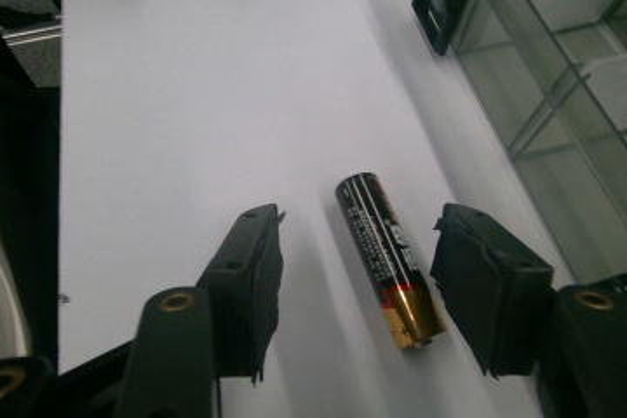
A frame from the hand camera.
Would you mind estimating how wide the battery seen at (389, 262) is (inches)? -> 0.5
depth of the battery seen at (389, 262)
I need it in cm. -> 10.0
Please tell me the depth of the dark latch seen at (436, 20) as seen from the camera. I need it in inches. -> 5.2
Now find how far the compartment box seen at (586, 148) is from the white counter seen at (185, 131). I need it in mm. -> 121
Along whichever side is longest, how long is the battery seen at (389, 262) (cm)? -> 5.0
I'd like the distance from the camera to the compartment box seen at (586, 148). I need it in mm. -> 89
